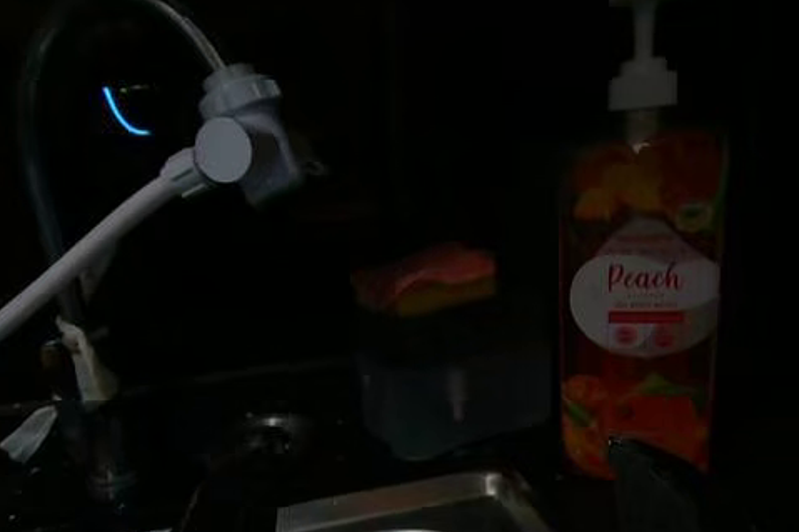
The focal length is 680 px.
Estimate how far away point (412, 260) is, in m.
0.458
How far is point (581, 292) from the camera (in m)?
0.392
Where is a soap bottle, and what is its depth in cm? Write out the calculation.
Pixel: (641, 199)
Edge pixels: (560, 226), (720, 228)
Apparent size = √((720 − 560)² + (228 − 226)²) = 160 px
Real size ≈ 8.4 cm
Depth = focal length × real size / apparent size = 680 × 8.4 / 160 = 35.7 cm
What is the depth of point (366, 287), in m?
0.475
